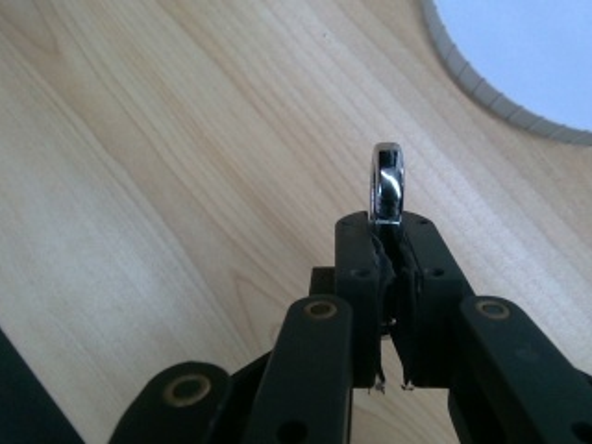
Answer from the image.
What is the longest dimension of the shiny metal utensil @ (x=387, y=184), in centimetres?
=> 2.0 centimetres
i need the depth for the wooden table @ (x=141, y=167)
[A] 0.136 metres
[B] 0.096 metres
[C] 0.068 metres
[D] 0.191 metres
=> [D]
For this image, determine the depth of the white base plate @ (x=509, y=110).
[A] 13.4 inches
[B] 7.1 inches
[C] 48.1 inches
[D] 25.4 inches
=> [B]
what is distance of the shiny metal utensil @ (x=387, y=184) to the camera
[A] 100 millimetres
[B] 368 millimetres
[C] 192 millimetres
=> [A]
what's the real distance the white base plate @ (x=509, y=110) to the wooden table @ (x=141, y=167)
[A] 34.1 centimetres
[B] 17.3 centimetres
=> [B]
